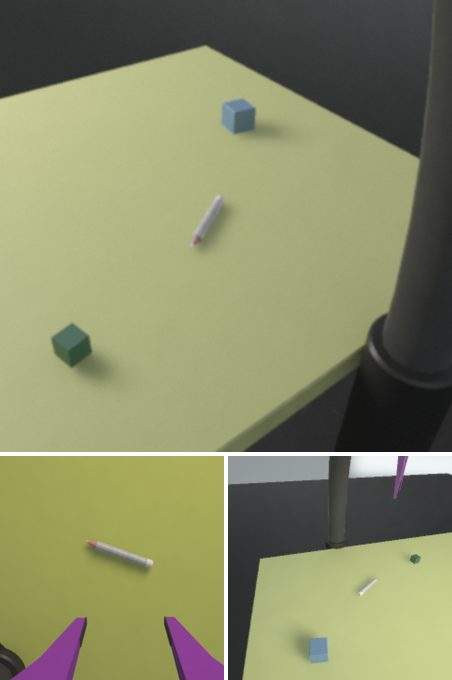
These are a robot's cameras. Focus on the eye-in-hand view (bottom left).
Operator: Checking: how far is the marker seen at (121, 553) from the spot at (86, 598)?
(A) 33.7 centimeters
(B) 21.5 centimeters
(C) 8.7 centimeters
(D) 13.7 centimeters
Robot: C
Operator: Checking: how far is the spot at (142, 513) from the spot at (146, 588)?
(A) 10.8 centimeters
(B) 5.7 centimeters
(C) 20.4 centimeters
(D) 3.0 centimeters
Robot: A
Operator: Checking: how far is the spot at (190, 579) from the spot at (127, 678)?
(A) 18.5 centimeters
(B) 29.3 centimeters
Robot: A
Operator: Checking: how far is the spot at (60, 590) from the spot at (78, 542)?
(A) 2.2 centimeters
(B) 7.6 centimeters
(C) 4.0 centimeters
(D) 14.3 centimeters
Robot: B
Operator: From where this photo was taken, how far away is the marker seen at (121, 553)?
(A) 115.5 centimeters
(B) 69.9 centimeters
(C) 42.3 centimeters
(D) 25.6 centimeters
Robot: C
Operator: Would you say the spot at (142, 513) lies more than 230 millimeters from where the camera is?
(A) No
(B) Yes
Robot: B
